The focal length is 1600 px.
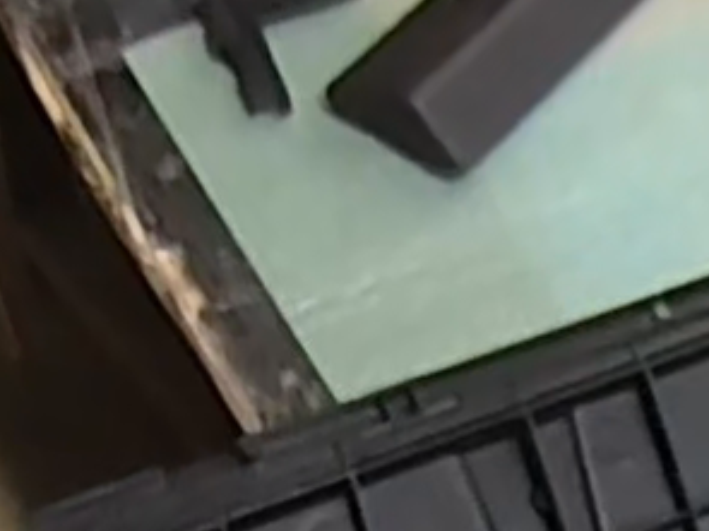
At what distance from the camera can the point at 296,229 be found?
0.43 meters

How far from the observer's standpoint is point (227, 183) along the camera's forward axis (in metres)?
0.43

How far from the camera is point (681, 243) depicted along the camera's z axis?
42.8cm

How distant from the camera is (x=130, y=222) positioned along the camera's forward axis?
429 millimetres

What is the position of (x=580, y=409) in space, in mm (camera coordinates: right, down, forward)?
(51, 33, 367)

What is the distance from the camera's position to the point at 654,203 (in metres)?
0.43

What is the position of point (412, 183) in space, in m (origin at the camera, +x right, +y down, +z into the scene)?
(0.016, -0.022, 0.433)

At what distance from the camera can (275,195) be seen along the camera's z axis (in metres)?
0.43

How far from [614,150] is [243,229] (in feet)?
0.34

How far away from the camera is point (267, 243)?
1.394ft

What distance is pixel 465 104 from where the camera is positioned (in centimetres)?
42.9

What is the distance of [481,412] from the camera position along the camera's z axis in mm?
353

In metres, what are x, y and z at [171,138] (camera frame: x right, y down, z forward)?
(-0.051, -0.035, 0.444)
